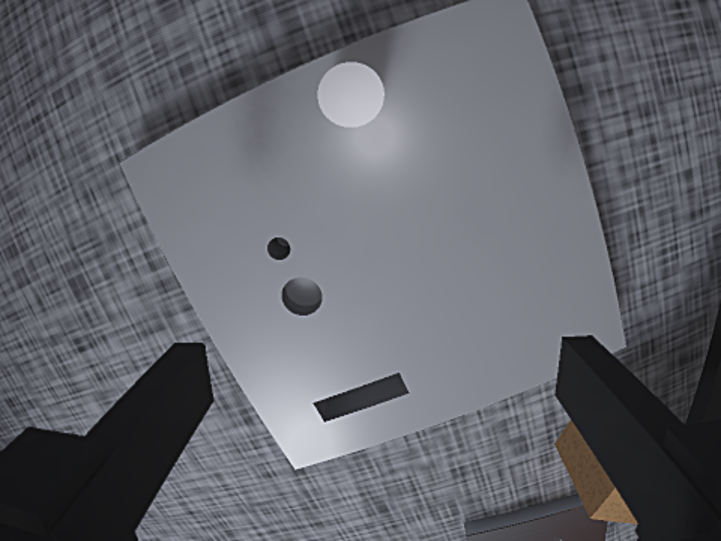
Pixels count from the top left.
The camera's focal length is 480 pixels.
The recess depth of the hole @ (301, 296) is 0.010m.
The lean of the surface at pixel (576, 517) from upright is 89 degrees.
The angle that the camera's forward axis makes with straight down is 19 degrees.
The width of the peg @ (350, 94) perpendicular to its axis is 0.020m.
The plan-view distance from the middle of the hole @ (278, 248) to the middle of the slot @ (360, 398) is 0.079m.
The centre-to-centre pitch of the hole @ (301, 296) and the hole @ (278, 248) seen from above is 0.023m.
